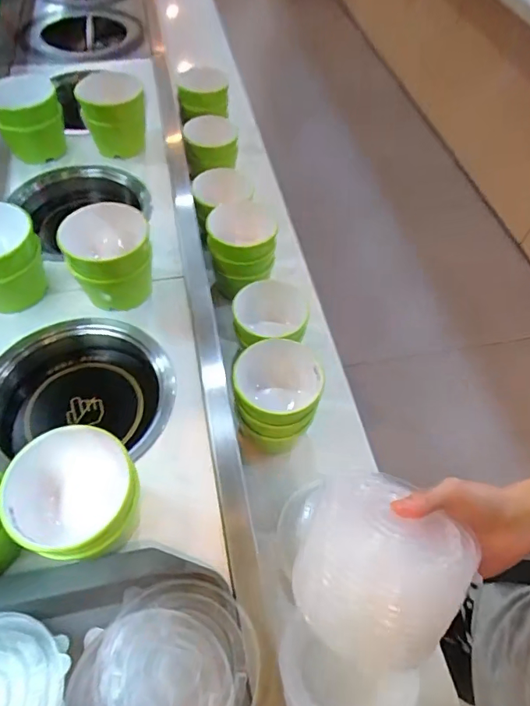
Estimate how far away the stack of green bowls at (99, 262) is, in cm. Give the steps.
Opposite edges: (105, 202), (105, 310)
Actual span ≈ 14.5 cm
Span in the image = 310 - 202 = 108 px
Focal length ≈ 470 px
Depth = focal length × actual span / span in the image = 470 × 14.5 / 108 = 63.1 cm
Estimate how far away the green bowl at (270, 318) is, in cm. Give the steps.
Opposite edges: (232, 314), (308, 314)
Actual span ≈ 11.5 cm
Span in the image = 308 - 232 = 76 px
Depth = focal length × actual span / span in the image = 470 × 11.5 / 76 = 71.1 cm
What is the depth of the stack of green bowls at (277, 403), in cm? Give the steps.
Opposite edges: (277, 339), (277, 453)
Actual span ≈ 15.3 cm
Span in the image = 453 - 339 = 114 px
Depth = focal length × actual span / span in the image = 470 × 15.3 / 114 = 63.1 cm
